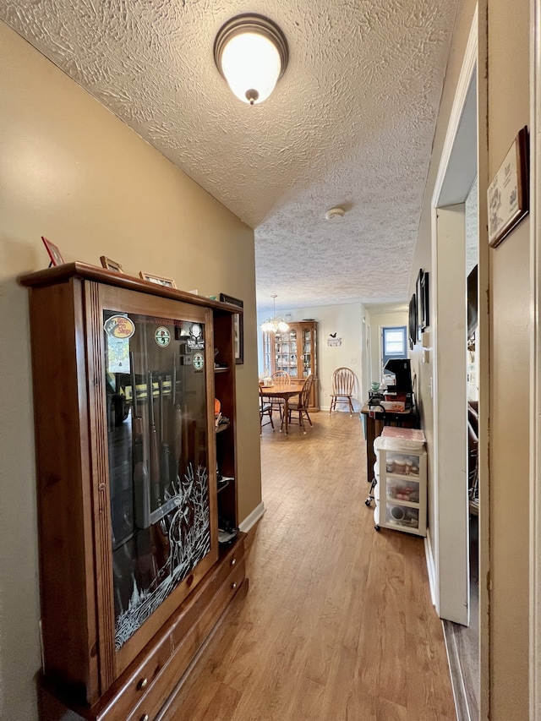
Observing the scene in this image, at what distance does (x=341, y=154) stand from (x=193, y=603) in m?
2.31

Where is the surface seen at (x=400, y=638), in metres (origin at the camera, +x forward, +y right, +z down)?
(1.39, 0.61, 1.30)

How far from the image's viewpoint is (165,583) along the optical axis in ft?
3.88

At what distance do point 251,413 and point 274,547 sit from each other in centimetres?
97

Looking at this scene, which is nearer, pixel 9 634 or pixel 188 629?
pixel 9 634

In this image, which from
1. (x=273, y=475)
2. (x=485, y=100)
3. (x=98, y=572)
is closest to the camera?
(x=485, y=100)

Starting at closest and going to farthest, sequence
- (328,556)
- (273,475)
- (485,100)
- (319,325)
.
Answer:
1. (485,100)
2. (328,556)
3. (273,475)
4. (319,325)

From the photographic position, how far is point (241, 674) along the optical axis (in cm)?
124

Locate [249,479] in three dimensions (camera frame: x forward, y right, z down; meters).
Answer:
(2.39, -0.17, 0.96)

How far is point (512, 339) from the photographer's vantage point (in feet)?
1.89

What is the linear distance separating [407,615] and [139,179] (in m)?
2.56

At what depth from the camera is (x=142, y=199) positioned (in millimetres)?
1444

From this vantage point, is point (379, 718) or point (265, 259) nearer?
point (379, 718)

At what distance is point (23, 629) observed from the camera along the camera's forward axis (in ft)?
3.11

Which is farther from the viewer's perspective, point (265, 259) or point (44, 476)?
point (265, 259)

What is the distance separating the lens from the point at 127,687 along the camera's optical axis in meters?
0.94

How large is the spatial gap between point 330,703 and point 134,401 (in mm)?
1374

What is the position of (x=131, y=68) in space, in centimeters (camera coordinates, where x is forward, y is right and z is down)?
(111, -52, -109)

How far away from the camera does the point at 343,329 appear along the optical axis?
6.72 m

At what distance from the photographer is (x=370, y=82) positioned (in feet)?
3.92

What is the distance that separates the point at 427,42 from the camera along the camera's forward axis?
105cm

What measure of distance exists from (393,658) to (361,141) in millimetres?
2453

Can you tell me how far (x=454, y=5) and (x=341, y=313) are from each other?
5898mm
